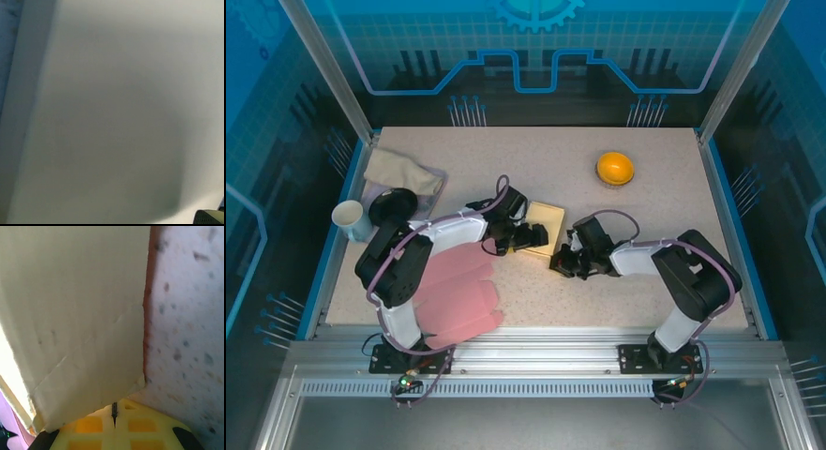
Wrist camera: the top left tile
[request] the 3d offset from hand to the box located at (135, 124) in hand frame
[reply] Right by 15 mm, up by 40 mm, forward by 6 mm
